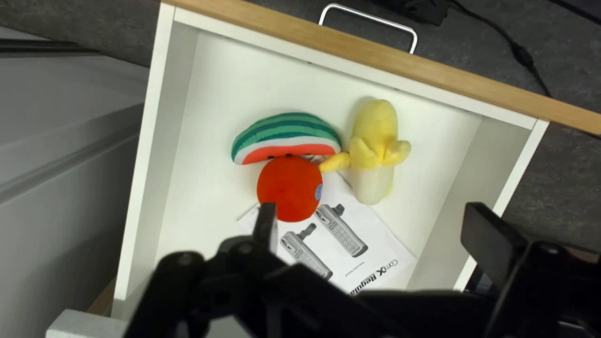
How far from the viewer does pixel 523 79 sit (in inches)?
42.49

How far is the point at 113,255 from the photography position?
2.149ft

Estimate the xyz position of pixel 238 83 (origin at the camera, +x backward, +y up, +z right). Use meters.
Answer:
(-0.421, 0.106, -0.077)

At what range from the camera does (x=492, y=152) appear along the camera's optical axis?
1.318 feet

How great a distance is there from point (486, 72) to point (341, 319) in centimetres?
119.7

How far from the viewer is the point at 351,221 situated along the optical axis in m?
0.478

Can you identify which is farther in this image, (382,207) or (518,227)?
(518,227)

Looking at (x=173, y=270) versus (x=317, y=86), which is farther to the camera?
(x=317, y=86)

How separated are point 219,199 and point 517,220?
116.8cm

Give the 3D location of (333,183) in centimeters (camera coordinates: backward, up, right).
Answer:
(-45.9, -1.7, 4.2)

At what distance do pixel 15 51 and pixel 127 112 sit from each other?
343mm

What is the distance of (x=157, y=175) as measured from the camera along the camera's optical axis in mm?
401

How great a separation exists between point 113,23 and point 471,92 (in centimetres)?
111.5

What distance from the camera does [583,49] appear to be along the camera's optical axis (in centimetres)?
105.5

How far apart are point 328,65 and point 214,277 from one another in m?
0.257

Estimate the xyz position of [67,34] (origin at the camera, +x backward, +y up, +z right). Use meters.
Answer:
(-1.076, 0.423, -0.730)

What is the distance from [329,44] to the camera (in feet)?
0.965

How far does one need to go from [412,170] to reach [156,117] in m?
0.319

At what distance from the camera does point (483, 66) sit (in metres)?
1.070

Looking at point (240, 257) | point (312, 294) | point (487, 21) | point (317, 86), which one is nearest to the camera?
point (312, 294)

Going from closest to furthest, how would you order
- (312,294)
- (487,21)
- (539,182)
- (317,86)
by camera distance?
(312,294) → (317,86) → (487,21) → (539,182)

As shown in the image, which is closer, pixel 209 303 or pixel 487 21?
pixel 209 303

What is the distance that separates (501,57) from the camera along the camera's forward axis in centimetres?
106.4
